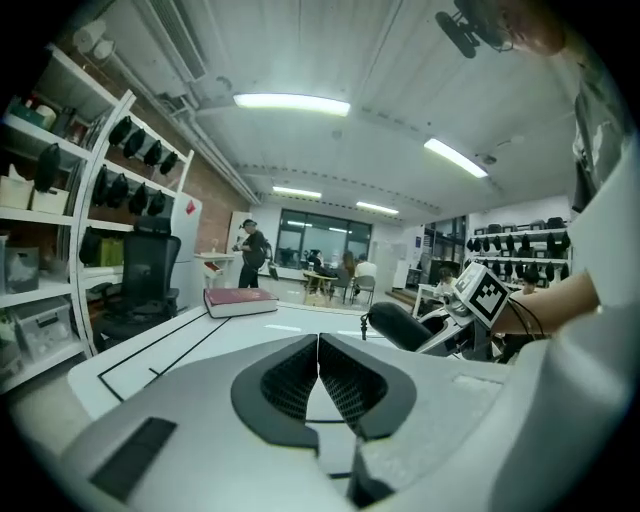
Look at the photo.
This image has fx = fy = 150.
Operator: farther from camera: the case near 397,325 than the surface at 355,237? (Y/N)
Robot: N
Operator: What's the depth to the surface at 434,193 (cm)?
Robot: 285.3 centimeters
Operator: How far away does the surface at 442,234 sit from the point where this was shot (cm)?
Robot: 479.9 centimeters
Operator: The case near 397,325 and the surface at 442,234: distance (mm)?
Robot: 6584 millimeters
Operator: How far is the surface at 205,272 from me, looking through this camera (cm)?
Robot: 212.0 centimeters
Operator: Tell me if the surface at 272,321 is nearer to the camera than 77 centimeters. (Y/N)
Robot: Y
